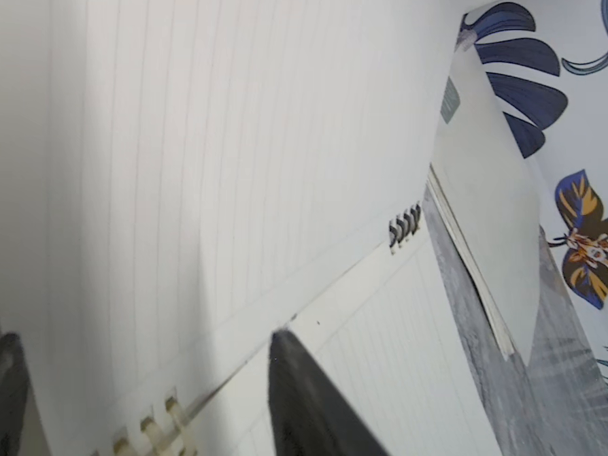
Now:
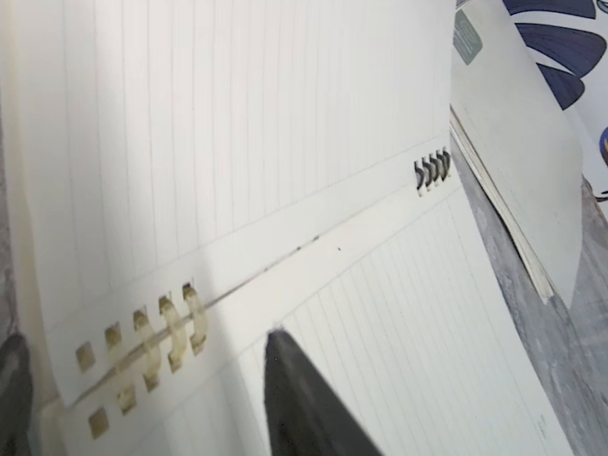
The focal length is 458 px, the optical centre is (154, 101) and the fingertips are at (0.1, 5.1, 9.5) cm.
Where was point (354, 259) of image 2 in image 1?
[332, 331]
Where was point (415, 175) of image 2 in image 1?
[389, 234]
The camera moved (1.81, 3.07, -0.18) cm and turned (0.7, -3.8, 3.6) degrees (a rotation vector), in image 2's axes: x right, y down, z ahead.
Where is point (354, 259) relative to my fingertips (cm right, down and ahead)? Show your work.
Match in image 1: (332, 331)
Lens distortion: small, but non-square pixels can throw off triangulation
Estimated depth ≈ 17.6 cm
Right of the camera ≈ 7.7 cm
Down from the camera ≈ 5.7 cm
Offset = (right, down, depth) − fingertips = (7.7, 5.7, 17.6) − (0.1, 5.1, 9.5) = (7.6, 0.6, 8.1) cm
Between the fingers? no
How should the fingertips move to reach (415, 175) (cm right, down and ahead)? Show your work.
Match in image 1: (389, 234)
Lens distortion: small, but non-square pixels can throw off triangulation
Estimated depth ≈ 24.3 cm
Right of the camera ≈ 13.9 cm
Down from the camera ≈ 3.7 cm
Offset = (right, down, depth) − fingertips = (13.9, 3.7, 24.3) − (0.1, 5.1, 9.5) = (13.8, -1.4, 14.8) cm
Between the fingers? no
